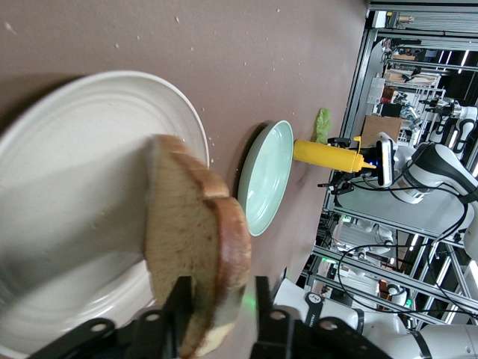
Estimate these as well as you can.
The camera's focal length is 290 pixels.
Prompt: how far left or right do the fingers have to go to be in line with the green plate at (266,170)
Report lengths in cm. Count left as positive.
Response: -5.5

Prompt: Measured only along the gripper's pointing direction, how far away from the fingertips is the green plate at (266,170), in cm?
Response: 36.7

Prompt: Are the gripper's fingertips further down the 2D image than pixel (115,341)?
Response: no

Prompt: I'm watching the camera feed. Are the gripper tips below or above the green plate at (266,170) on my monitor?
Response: below

